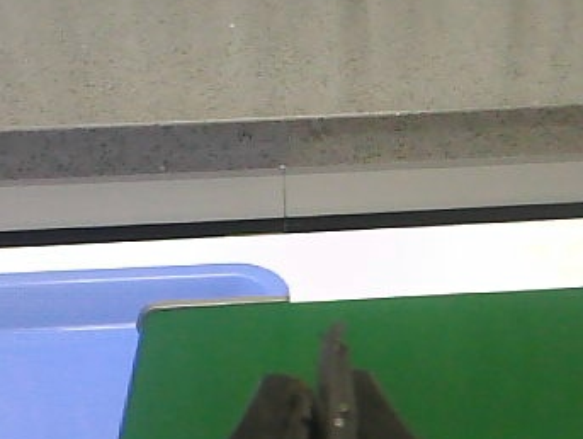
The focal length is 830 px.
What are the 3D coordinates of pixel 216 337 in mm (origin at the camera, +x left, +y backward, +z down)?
(38, -418, 59)

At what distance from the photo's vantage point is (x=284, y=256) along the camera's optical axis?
1.979 feet

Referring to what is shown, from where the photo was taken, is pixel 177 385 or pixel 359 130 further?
pixel 359 130

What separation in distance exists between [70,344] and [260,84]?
236mm

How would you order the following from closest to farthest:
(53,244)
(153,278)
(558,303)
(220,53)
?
(558,303) < (153,278) < (53,244) < (220,53)

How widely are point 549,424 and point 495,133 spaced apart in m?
0.273

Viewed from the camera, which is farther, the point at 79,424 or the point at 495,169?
the point at 495,169

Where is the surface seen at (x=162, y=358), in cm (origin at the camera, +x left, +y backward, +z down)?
(6.3, -40.7, 6.7)

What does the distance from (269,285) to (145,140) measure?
14.6 centimetres

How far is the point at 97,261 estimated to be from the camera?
1.980 ft

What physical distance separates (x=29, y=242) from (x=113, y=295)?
13.5 centimetres

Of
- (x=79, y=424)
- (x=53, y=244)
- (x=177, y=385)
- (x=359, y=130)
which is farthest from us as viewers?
(x=53, y=244)

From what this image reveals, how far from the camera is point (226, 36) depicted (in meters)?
0.716

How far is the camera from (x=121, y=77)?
2.125 feet

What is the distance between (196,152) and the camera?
588 mm

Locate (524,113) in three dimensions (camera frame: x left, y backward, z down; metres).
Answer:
(-0.161, -0.573, -0.073)

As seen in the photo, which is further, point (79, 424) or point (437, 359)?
point (79, 424)

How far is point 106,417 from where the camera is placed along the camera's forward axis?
0.467 m

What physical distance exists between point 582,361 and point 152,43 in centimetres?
45.9

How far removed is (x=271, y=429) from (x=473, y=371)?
30.5cm

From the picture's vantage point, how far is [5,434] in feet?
1.511

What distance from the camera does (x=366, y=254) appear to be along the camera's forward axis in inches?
23.55

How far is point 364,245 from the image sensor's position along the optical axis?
60.9 centimetres
